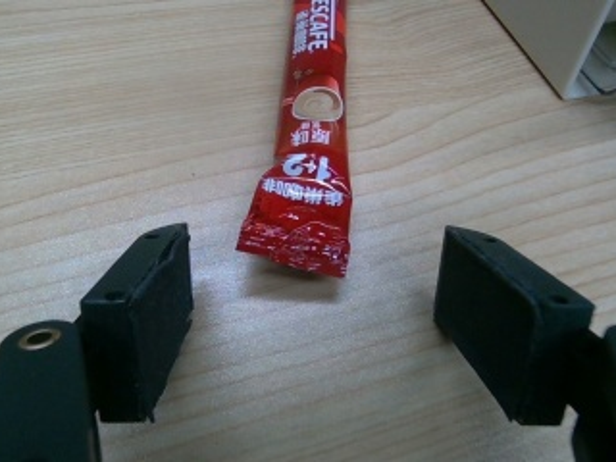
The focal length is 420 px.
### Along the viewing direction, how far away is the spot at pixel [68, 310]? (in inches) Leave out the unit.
4.0

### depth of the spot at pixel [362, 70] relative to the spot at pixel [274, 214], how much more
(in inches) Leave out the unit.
2.0

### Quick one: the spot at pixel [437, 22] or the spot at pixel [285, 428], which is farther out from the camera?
spot at pixel [437, 22]

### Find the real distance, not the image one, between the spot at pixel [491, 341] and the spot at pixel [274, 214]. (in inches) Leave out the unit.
2.1

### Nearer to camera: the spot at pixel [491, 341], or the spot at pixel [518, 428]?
spot at pixel [491, 341]

